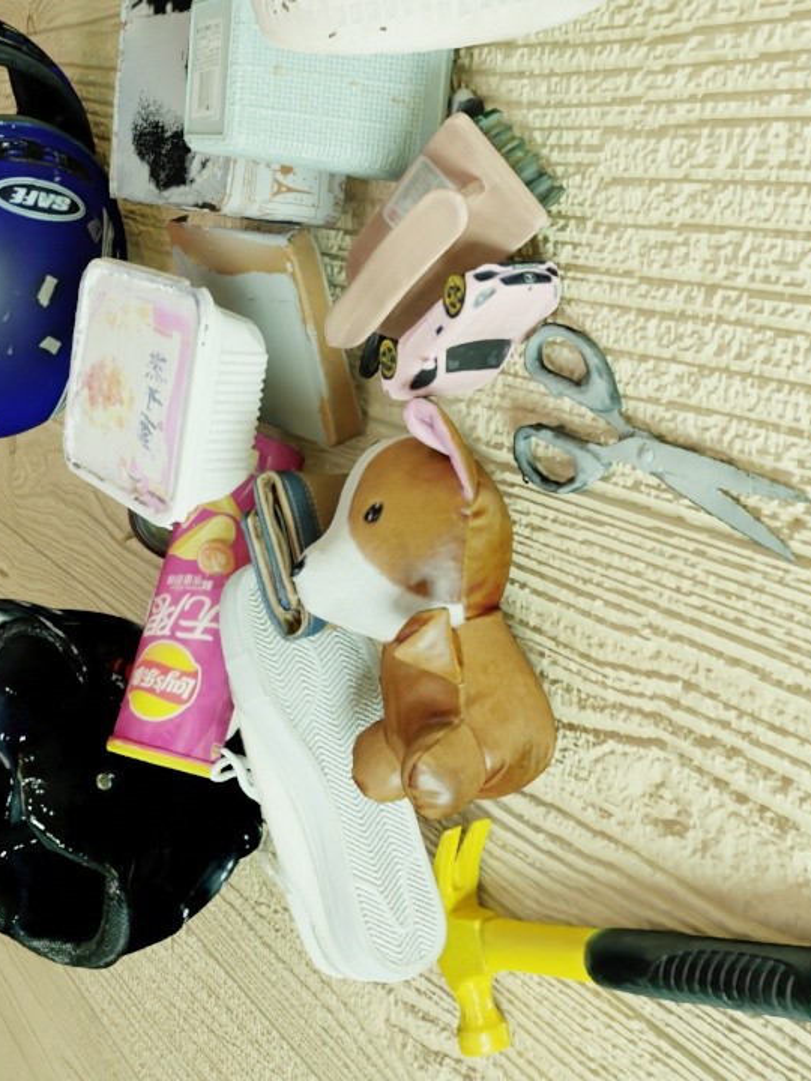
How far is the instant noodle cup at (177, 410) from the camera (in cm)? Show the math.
Edges: (160, 271), (160, 526)
Physical span across the view ~ 15.2 cm
Span in pixels = 526 - 271 = 255 px
Focal length ~ 1380 px
Distance = focal length * physical span / span in pixels = 1380 * 15.2 / 255 = 82.3 cm
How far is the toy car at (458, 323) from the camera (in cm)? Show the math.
Edges: (395, 400), (545, 263)
Physical span across the view ~ 9.8 cm
Span in pixels = sqrt((545 - 395)**2 + (400 - 263)**2) = 203 px
Distance = focal length * physical span / span in pixels = 1380 * 9.8 / 203 = 66.6 cm
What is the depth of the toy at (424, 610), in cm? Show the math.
Edges: (407, 402), (525, 788)
Physical span across the view ~ 20.3 cm
Span in pixels = sqrt((525 - 407)**2 + (788 - 402)**2) = 404 px
Distance = focal length * physical span / span in pixels = 1380 * 20.3 / 404 = 69.3 cm
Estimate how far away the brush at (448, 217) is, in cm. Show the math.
Edges: (325, 340), (521, 177)
Physical span across the view ~ 12.3 cm
Span in pixels = sqrt((521 - 325)**2 + (340 - 177)**2) = 255 px
Distance = focal length * physical span / span in pixels = 1380 * 12.3 / 255 = 66.6 cm
